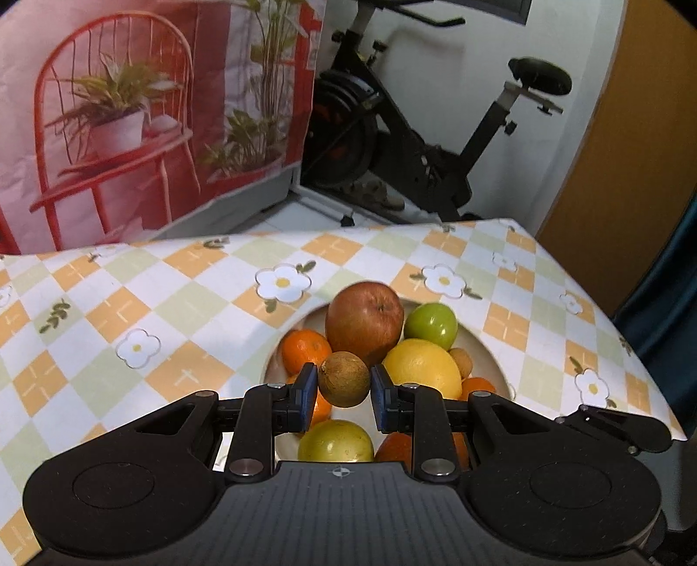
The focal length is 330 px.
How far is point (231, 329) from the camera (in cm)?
27.2
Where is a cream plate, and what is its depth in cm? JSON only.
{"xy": [489, 355], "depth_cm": 25.7}
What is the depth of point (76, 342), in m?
0.226
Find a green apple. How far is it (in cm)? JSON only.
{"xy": [431, 325], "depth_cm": 25.0}
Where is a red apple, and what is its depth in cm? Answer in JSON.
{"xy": [364, 322], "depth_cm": 22.9}
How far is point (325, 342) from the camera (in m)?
0.239
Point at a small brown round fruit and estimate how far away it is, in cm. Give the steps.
Location: (343, 379)
Edge pixels: (344, 351), (344, 408)
Size in pixels = 408 - 351 = 57 px
Real size ≈ 2.6 cm
Distance from the camera = focal length × real size / size in pixels = 330 × 2.6 / 57 = 15.1 cm
